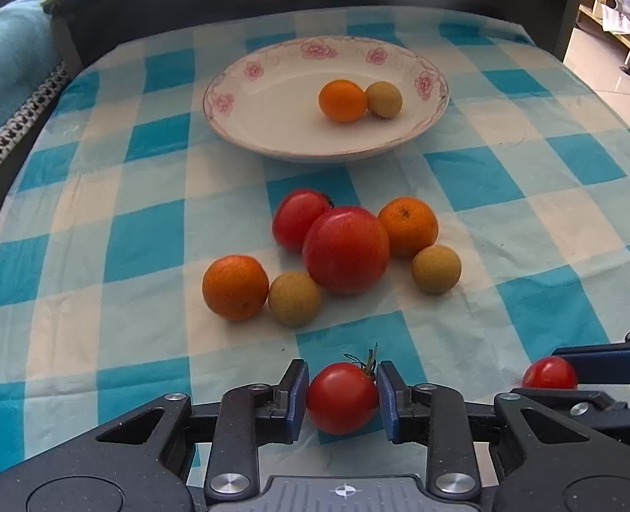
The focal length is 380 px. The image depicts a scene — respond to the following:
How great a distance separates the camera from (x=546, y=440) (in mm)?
70

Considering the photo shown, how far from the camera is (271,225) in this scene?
0.751 feet

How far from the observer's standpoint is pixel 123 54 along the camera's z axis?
335 mm

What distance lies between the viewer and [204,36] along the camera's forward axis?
0.350 m

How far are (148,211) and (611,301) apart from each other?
300 mm

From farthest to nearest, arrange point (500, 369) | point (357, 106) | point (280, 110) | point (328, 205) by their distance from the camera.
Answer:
1. point (280, 110)
2. point (357, 106)
3. point (328, 205)
4. point (500, 369)

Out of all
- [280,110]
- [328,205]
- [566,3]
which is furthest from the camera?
[566,3]

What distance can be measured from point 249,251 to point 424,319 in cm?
10.4

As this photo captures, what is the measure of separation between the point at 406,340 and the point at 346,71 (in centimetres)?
24.7

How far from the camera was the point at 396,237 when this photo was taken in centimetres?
19.2

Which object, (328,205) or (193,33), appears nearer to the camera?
(328,205)

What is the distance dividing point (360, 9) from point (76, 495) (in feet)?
1.455

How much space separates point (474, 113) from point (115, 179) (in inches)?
11.44

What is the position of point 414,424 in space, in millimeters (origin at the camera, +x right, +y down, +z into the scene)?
(28, 48, 98)

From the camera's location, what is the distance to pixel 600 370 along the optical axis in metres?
0.124

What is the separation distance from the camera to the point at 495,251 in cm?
20.5

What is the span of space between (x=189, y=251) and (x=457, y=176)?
18.0 cm

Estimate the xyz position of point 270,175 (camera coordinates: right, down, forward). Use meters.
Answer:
(-0.030, -0.055, 0.254)

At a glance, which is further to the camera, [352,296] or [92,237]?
[92,237]

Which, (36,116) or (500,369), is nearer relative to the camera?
(500,369)

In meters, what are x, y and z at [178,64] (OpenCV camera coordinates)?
(-0.148, -0.205, 0.353)

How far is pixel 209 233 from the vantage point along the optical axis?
0.227 m

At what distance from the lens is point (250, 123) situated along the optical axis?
275 mm
